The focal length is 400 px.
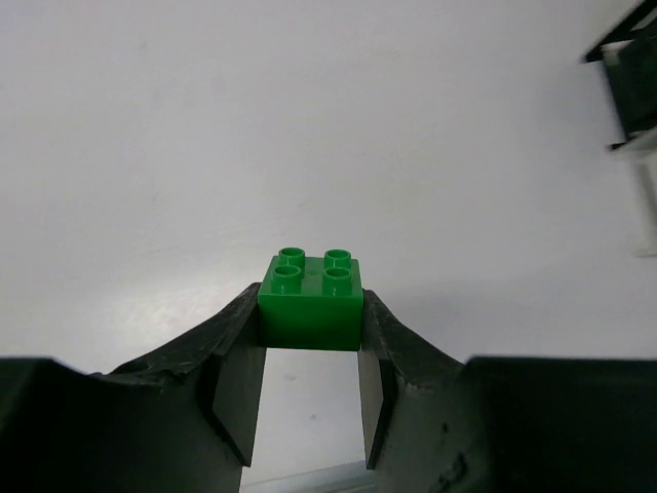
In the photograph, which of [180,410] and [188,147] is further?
[188,147]

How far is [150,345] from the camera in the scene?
36.6cm

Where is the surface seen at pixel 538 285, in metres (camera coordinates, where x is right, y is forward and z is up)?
(0.204, 0.389, -0.034)

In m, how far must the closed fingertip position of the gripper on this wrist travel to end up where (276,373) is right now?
0.241

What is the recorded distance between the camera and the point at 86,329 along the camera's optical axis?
14.40 inches

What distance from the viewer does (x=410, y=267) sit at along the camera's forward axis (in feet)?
1.271

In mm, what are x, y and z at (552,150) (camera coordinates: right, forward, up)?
(232, 414, 103)

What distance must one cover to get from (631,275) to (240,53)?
0.456 meters

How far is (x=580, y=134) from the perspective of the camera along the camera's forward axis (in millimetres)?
418

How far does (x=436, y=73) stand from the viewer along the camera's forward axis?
16.68 inches

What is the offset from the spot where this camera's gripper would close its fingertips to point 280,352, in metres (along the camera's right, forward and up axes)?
(-0.038, 0.220, -0.077)

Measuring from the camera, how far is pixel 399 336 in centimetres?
9.5

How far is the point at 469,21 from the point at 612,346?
0.366 m

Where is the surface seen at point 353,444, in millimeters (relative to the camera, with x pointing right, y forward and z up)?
(23, 359, -174)

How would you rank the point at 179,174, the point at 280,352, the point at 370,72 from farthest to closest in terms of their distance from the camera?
1. the point at 370,72
2. the point at 179,174
3. the point at 280,352

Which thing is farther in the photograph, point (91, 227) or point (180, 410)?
point (91, 227)

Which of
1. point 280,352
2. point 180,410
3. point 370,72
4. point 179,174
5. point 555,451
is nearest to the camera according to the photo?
point 555,451

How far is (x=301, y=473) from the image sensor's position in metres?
0.354

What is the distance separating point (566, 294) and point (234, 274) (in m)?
0.320

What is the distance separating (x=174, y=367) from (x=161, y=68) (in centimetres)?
42.4

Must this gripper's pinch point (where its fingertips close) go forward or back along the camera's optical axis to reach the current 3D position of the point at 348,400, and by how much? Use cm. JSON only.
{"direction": "forward", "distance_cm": 21.6}

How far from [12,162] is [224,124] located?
20.8 centimetres

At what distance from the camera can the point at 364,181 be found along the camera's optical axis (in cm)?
40.0

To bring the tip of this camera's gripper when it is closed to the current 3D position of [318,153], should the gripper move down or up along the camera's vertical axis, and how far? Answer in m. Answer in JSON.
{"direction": "up", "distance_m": 0.113}

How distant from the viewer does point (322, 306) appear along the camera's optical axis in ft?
0.395

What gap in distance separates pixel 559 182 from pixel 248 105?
327 millimetres

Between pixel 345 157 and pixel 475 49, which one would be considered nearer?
pixel 345 157
